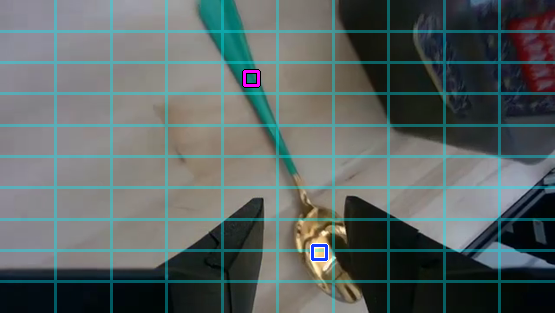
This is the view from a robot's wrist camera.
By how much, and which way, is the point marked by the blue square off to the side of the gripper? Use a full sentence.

The side offset from the fingertips to the point marked by the blue square works out to 0.015 meters right.

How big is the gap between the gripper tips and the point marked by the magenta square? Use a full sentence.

The Euclidean distance from the gripper fingertips to the point marked by the magenta square is 0.090 meters.

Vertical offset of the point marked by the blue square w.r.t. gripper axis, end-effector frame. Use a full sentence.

In the gripper's own frame, the point marked by the blue square's up/down displacement from the approach line is 0.063 meters down.

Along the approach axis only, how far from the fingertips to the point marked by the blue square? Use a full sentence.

Ignoring sideways offset, the point marked by the blue square is ahead of the fingertips along the gripper's pointing direction by 0.053 meters.

